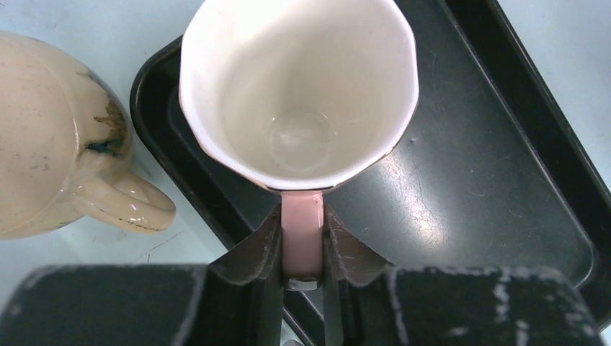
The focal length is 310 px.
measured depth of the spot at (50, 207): 14.1 cm.
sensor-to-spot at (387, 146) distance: 10.0 cm.
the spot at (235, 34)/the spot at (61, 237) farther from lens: The spot at (61, 237).
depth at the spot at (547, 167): 24.4 cm.
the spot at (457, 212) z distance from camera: 23.8 cm.
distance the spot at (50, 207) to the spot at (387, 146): 15.2 cm.
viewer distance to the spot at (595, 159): 25.2 cm.
